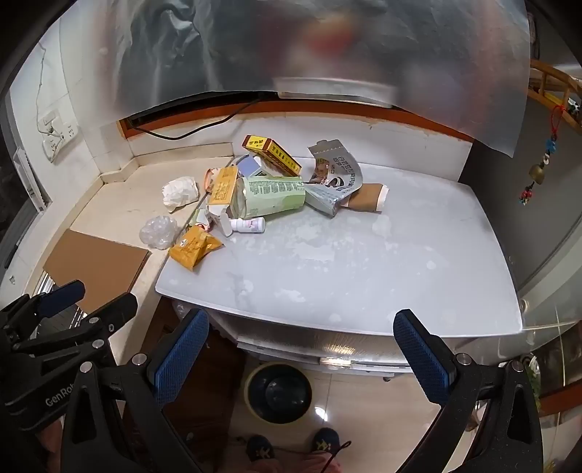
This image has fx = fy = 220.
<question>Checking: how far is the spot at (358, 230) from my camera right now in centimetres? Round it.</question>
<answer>Roughly 37 cm.</answer>
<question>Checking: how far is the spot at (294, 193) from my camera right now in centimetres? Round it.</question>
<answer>Roughly 39 cm.</answer>
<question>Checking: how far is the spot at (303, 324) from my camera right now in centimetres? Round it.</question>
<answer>Roughly 29 cm.</answer>
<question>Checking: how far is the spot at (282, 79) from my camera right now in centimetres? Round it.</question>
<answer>Roughly 34 cm.</answer>
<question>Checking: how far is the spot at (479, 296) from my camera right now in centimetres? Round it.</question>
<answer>Roughly 29 cm.</answer>
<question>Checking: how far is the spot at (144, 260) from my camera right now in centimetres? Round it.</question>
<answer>Roughly 34 cm.</answer>
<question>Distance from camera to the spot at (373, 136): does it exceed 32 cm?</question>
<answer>Yes.</answer>
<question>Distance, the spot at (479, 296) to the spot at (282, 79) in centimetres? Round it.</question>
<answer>Roughly 55 cm.</answer>
